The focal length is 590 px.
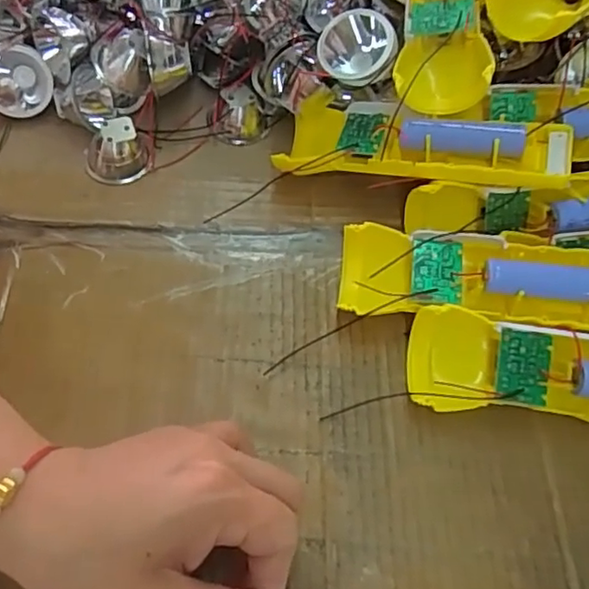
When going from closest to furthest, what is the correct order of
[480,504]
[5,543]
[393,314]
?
[5,543], [480,504], [393,314]

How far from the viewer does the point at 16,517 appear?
20.7cm

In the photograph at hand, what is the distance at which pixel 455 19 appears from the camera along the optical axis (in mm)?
314

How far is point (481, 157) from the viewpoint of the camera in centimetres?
31.5

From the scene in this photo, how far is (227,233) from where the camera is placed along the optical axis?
1.145 ft

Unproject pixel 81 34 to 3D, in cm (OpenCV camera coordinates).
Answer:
(-12.9, -15.7, 33.5)

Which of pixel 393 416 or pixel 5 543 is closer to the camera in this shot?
pixel 5 543

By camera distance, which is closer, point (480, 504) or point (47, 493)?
point (47, 493)

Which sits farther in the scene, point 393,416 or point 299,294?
point 299,294

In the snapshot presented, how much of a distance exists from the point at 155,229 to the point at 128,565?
0.629 feet

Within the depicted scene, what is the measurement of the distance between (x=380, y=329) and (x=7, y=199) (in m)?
0.23

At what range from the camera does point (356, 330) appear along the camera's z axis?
1.080 feet

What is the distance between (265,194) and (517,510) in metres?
0.21

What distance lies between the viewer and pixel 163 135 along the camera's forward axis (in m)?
0.37

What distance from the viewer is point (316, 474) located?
29.7cm

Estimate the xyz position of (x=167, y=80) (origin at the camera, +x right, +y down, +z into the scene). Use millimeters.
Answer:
(-79, -132, 348)

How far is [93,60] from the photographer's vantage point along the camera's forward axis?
34.2 cm

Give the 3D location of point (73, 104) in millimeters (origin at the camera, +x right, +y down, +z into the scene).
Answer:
(-137, -118, 347)

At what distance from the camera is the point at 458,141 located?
31.5cm

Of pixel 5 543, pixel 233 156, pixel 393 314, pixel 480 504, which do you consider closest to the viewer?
pixel 5 543

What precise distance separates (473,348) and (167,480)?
6.64 inches

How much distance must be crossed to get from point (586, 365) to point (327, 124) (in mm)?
196

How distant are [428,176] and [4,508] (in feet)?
0.83
